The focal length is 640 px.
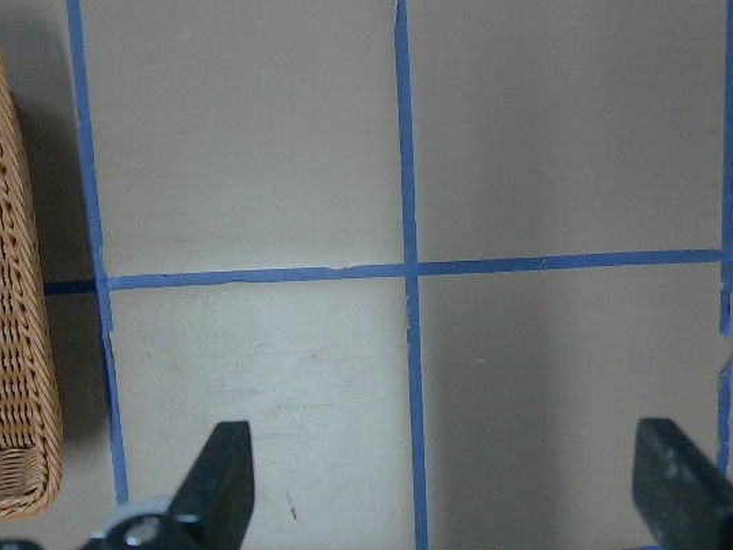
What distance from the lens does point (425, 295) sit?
0.48 metres

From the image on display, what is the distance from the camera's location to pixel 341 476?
0.50 m

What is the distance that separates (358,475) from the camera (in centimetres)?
50.3

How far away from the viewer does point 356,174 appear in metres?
0.47

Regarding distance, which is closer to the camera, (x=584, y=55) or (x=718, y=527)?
(x=718, y=527)

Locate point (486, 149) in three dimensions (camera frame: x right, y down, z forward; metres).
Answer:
(0.088, -0.092, 0.467)

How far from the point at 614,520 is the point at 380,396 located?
21.1cm

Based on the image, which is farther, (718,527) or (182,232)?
(182,232)

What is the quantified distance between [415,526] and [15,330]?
34.1 centimetres

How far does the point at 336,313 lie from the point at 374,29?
0.21 meters

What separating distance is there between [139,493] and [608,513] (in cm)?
37.2

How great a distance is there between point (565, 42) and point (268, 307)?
29.3cm

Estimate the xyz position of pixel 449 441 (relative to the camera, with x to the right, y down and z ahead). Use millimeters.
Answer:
(65, 130, 495)

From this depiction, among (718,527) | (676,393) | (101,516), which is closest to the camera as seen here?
(718,527)

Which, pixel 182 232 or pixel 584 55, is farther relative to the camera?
pixel 182 232

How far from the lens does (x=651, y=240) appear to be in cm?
46.7

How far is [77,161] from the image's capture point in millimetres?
487

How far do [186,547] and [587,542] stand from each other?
0.48 meters

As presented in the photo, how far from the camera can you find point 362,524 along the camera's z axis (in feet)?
1.67

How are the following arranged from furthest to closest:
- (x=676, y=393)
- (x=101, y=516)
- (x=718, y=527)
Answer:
(x=101, y=516), (x=676, y=393), (x=718, y=527)

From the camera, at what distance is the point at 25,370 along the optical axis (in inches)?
17.98

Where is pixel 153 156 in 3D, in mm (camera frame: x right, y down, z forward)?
(-158, -88, 483)

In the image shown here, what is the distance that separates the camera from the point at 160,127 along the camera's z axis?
48.0 cm
